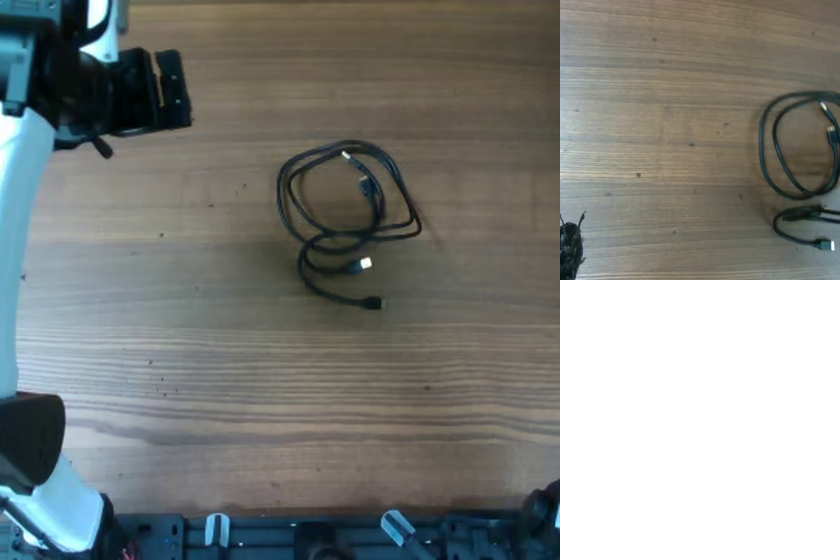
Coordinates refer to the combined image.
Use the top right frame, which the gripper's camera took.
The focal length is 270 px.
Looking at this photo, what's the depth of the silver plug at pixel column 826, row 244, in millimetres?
407 mm.
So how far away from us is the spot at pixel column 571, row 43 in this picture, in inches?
That's 13.3 in.
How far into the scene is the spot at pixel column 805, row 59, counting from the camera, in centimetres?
Looks like 39.7 cm.
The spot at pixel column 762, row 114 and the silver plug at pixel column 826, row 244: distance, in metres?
About 0.225 m apart.
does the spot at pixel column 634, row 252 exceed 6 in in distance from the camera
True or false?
True
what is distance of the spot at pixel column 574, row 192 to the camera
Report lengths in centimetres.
That's 34.4 cm.
